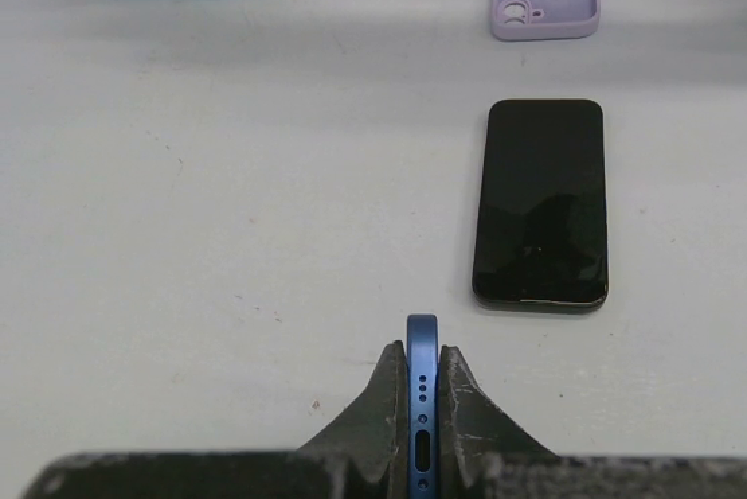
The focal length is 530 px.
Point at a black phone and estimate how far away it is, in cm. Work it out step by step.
Location: (542, 249)
Edge pixels: (480, 204), (605, 204)
Size in pixels = 605 - 480 = 125 px
True size ≈ 7.0 cm
Depth = focal length · true size / size in pixels = 530 · 7.0 / 125 = 29.7 cm
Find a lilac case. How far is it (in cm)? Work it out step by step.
Location: (542, 3)
Edge pixels: (493, 3), (598, 3)
Size in pixels = 598 - 493 = 105 px
True size ≈ 7.5 cm
Depth = focal length · true size / size in pixels = 530 · 7.5 / 105 = 37.9 cm
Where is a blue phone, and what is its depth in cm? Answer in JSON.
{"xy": [422, 330], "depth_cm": 12.9}
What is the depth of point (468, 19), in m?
0.390
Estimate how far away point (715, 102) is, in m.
0.324
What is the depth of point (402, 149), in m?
0.343
